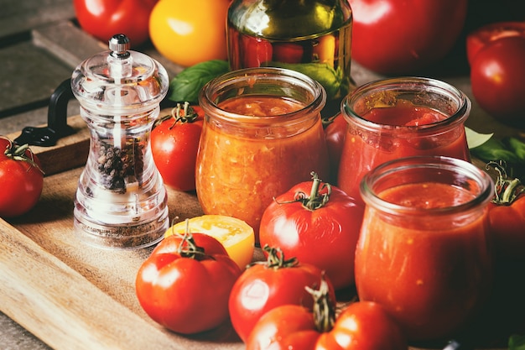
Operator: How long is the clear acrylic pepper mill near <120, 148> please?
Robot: About 12.6 cm.
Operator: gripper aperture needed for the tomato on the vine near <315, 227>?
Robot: 5.4 cm wide.
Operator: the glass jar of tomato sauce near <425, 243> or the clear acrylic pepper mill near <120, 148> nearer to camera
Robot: The glass jar of tomato sauce, I think.
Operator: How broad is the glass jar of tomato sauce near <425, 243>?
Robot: 6.7 cm or so.
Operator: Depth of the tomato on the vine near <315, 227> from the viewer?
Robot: Estimated at 69.9 cm.
